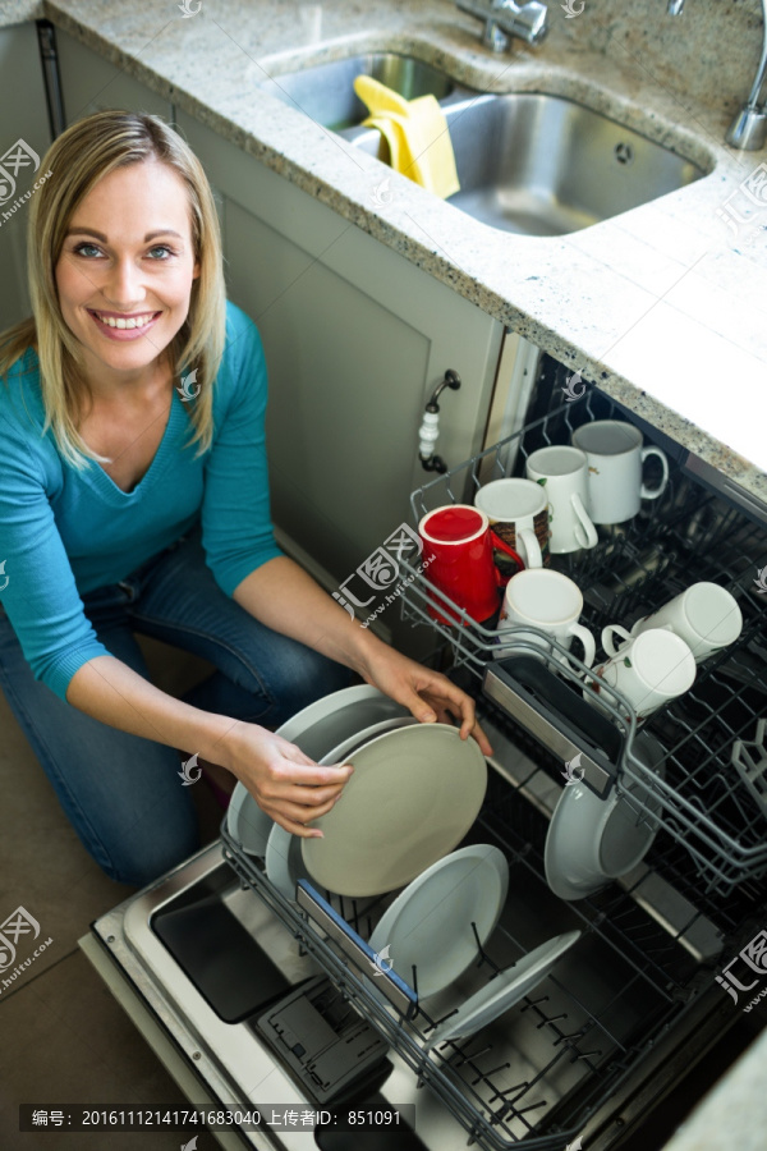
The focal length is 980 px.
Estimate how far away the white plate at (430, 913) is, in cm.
100.8
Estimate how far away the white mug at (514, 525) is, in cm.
103.0
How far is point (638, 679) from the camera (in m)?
0.906
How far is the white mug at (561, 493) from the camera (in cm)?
106.9
